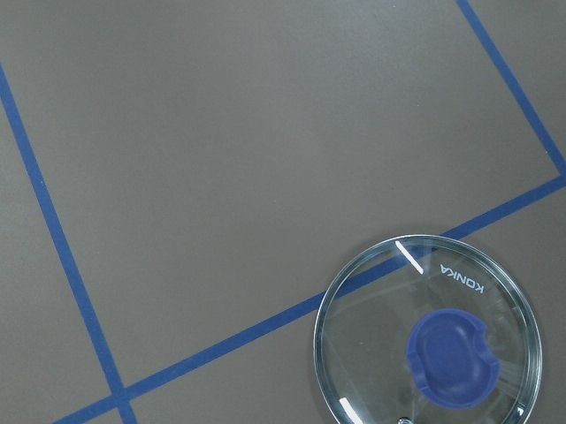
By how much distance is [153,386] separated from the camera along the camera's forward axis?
31.6cm

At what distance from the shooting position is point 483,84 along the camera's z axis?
36.0 centimetres

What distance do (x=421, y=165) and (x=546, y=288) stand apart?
0.461ft

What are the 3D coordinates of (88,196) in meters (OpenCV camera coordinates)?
(-0.161, -0.014, 0.341)

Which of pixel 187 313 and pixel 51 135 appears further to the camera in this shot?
pixel 51 135

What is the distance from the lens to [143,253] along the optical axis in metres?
0.333

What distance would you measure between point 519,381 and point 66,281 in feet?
1.199

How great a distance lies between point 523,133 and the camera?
35.3 centimetres

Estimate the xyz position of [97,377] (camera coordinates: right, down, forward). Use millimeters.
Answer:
(-143, 127, 317)

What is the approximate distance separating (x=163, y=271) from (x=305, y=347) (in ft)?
0.422

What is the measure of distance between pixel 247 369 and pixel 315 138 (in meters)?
0.197

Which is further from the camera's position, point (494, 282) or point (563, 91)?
point (563, 91)

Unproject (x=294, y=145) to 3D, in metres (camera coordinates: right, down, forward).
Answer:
(0.010, -0.058, 0.350)

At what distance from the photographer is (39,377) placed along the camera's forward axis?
1.039 feet

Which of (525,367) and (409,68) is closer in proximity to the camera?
(525,367)

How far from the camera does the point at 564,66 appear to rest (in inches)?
14.30

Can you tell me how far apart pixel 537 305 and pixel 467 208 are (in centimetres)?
9.4

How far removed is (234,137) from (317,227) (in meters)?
0.104

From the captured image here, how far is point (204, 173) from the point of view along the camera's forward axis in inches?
13.58

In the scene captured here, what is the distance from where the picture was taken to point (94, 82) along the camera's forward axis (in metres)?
0.358

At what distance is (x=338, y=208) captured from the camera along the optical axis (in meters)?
0.341
